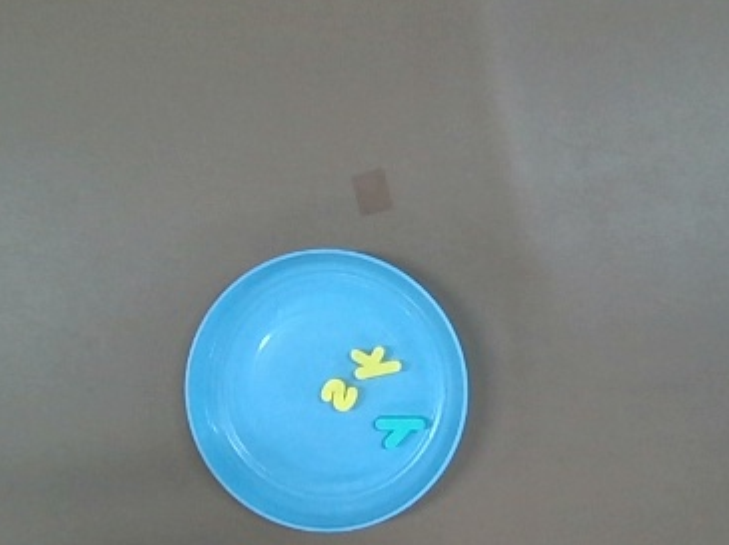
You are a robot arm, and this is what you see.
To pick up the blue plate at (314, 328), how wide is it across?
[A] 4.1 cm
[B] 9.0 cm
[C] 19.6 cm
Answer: C
